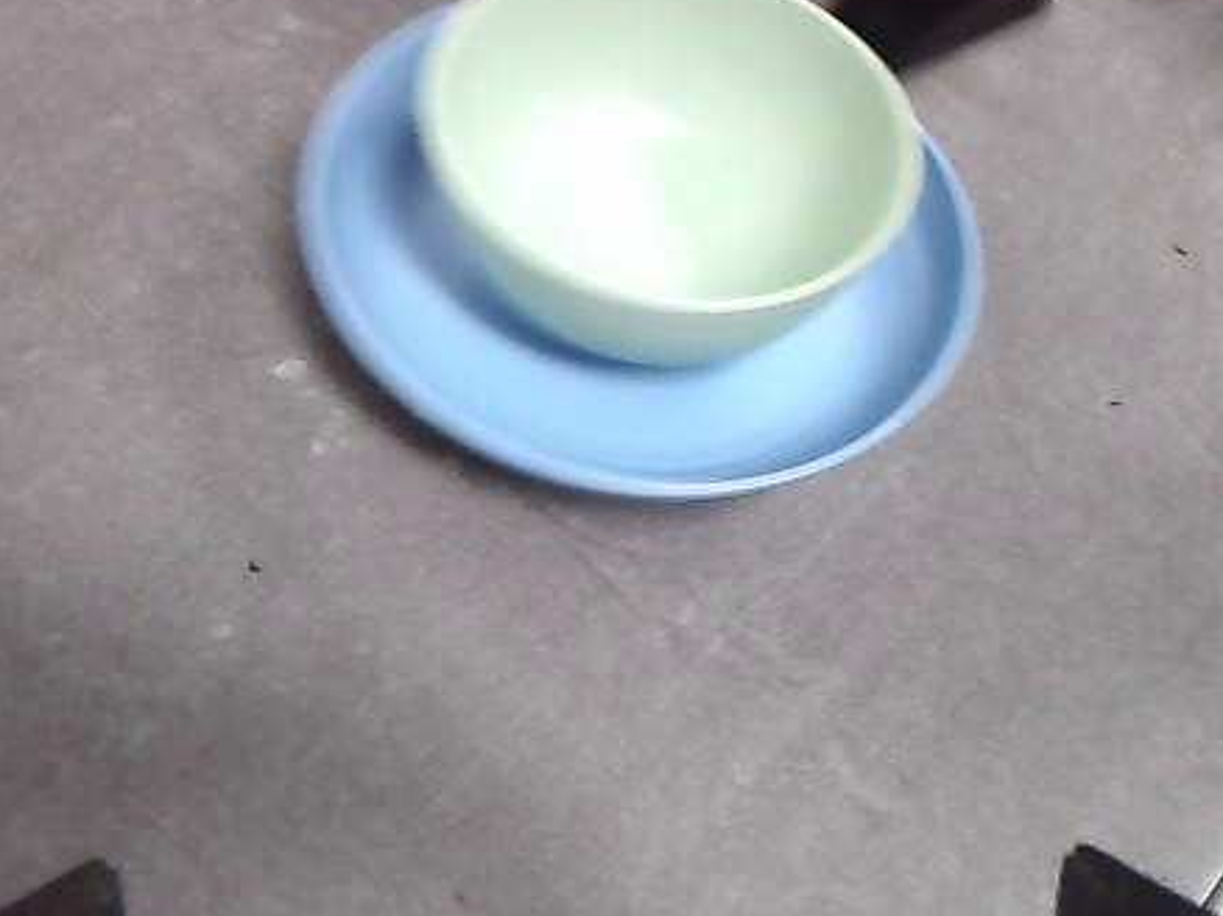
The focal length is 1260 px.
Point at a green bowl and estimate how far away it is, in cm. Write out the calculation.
Location: (671, 152)
Edges: (484, 270), (824, 15)
Apparent size = √((824 - 484)² + (270 - 15)²) = 425 px
Actual size ≈ 13.5 cm
Depth = focal length · actual size / apparent size = 1260 · 13.5 / 425 = 40.0 cm
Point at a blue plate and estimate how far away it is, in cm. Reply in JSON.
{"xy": [777, 414], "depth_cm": 39.9}
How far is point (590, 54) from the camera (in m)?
0.41
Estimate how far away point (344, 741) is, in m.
0.34
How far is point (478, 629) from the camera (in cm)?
36.1
